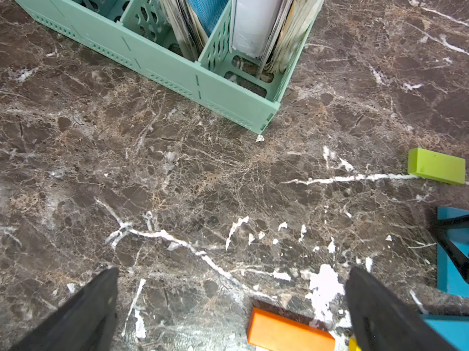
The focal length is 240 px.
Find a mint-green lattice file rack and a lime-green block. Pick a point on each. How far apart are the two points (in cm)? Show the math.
Mint-green lattice file rack: at (93, 0), depth ≈ 28.3 cm
Lime-green block: at (433, 165), depth ≈ 28.9 cm
Gap in the image plane ≈ 44.6 cm
Depth gap = 28.9 - 28.3 = 0.6 cm
Total distance = √(gap in the image plane² + depth gap²) = √(44.6² + 0.6²) = 44.6 cm
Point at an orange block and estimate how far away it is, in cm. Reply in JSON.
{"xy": [279, 334], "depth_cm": 25.2}
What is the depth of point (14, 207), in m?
0.271
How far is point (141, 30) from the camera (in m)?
0.262
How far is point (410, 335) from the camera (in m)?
0.063
